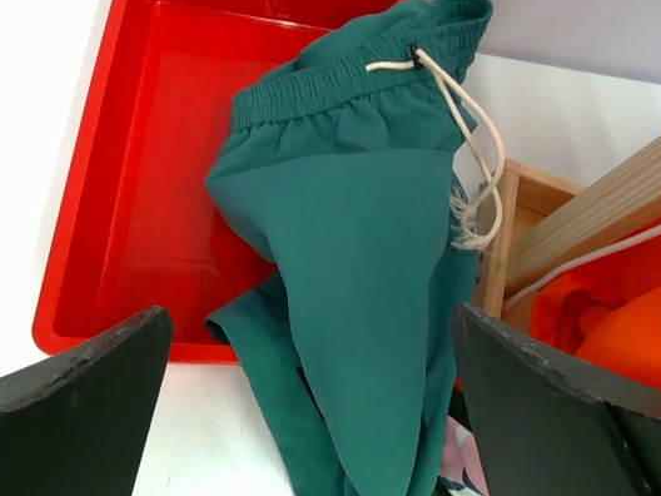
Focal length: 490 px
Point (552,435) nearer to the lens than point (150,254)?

yes

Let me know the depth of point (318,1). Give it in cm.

around 55.5 cm

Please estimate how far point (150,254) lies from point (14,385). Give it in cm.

around 36.1 cm

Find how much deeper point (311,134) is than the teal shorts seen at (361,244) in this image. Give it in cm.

around 10.3 cm

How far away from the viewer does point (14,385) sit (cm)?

around 8.4 cm

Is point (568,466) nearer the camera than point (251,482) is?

yes

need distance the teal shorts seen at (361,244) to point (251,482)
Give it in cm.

around 20.8 cm

